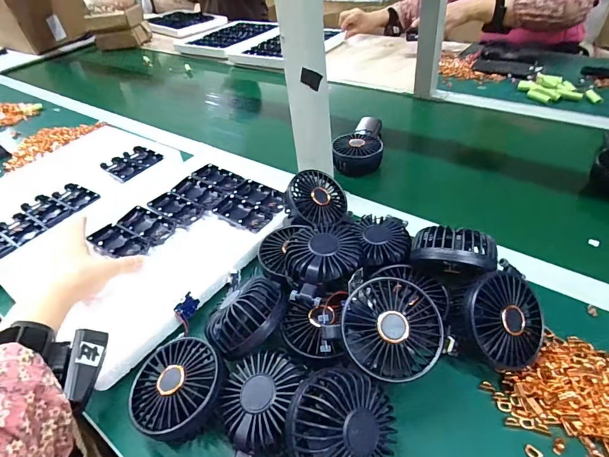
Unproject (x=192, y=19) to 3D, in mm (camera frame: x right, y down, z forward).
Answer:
(-541, -1008, 1762)

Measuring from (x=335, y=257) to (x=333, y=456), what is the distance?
17.6 centimetres

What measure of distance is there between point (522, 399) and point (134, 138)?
0.801 m

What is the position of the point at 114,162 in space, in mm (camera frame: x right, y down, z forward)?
(-369, -128, 709)

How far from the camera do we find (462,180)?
1.003 meters

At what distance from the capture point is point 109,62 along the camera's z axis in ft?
5.631

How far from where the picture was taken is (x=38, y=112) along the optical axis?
104.4 centimetres

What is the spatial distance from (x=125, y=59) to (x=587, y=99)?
1.801 metres

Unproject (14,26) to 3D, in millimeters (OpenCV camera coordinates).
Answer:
(-1314, -915, 1659)

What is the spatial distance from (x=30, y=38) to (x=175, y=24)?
0.611 meters

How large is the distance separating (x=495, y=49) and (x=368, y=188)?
0.700m

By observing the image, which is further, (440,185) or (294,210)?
(440,185)

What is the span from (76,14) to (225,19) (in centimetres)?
68.5

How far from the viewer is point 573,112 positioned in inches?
29.88

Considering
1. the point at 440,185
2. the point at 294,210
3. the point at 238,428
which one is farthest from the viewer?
the point at 440,185

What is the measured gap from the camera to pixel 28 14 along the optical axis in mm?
1543

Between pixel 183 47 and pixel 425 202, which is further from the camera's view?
pixel 183 47

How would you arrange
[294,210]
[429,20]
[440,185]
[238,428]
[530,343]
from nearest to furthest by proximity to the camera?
[238,428]
[530,343]
[294,210]
[429,20]
[440,185]

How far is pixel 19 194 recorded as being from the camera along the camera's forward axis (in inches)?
25.55

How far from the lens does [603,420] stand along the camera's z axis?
314 mm

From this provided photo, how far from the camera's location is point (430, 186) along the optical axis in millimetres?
1059

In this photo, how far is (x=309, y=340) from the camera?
1.170 ft

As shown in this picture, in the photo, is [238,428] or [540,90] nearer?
[238,428]
